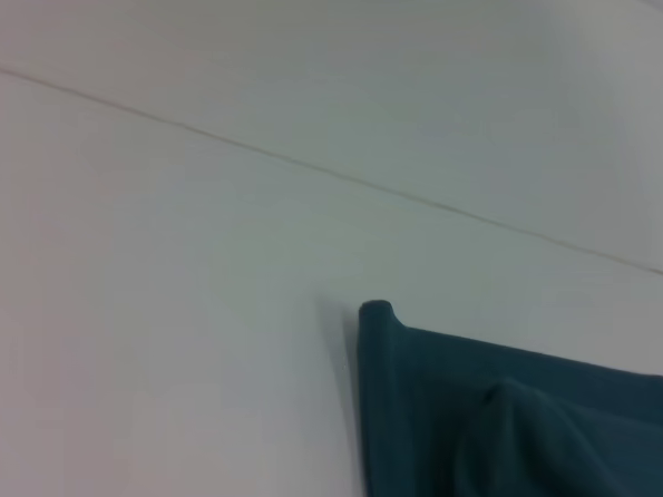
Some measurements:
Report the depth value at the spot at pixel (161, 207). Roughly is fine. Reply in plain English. The distance from the camera to the spot at pixel (161, 207) is 0.27 m.
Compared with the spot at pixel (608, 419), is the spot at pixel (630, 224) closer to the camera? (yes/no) No.
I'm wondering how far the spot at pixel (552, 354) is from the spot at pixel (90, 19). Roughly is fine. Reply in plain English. A string stretched from the spot at pixel (90, 19) to the spot at pixel (552, 354) would measure 0.28 m.
